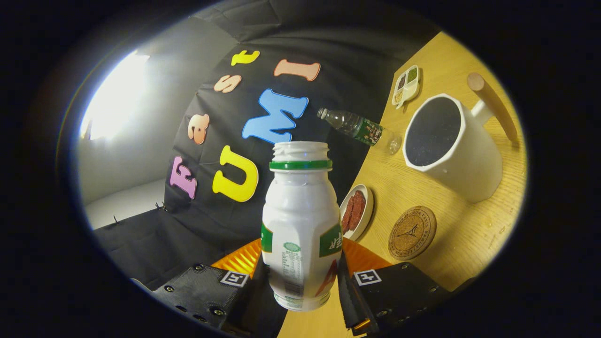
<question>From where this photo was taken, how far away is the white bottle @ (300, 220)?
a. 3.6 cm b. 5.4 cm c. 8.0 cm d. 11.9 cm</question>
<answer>c</answer>
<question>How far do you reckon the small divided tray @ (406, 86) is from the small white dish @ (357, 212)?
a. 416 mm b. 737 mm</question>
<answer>a</answer>
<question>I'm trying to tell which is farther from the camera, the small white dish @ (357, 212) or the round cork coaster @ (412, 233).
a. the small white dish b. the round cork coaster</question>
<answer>a</answer>
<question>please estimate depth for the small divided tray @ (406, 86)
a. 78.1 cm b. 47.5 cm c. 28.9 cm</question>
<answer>c</answer>
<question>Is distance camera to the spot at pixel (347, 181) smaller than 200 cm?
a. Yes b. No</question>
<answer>a</answer>
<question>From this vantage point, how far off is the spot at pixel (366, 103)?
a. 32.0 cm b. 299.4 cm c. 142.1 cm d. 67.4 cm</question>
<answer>d</answer>
